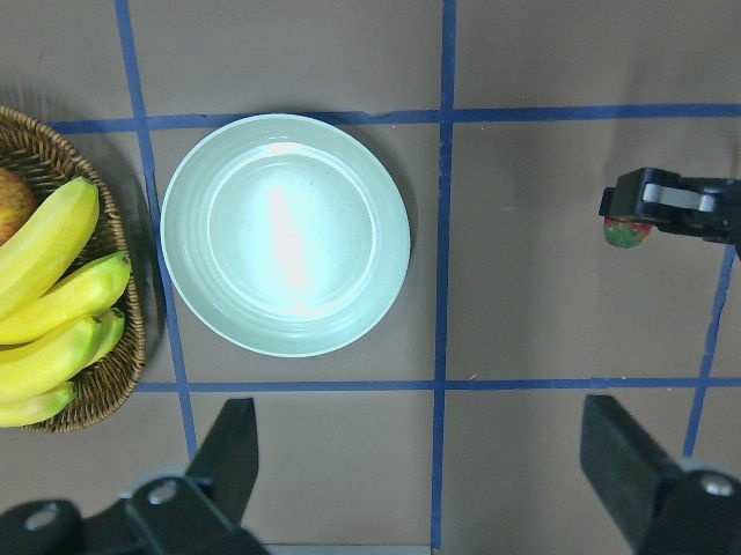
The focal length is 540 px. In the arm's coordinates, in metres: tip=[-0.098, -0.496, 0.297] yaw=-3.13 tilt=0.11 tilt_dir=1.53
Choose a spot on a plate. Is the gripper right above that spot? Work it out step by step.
Plate: pixel (284, 226)
Where the gripper would land: (404, 214)
Error right in the image ≈ -0.097 m
Error up in the image ≈ -0.011 m
Image right, in the arm's axes = (cos(yaw), sin(yaw)) = (cos(-3.13), sin(-3.13)) = (-1.000, -0.012)
Image up, in the arm's axes = (-sin(yaw), cos(yaw)) = (0.012, -1.000)
Move = error right × image right + error up × image up = -0.097 × (-1.000, -0.012) + (-0.011) × (0.012, -1.000) = (0.097, 0.012) m
Target = tip + move = (-0.098, -0.496) + (0.097, 0.012) = (-0.001, -0.484) m
Length of the move = √(0.097² + 0.012²) = 0.098 m
Lined up (within 0.02 m)? 0.098 ≥ 0.02, so no
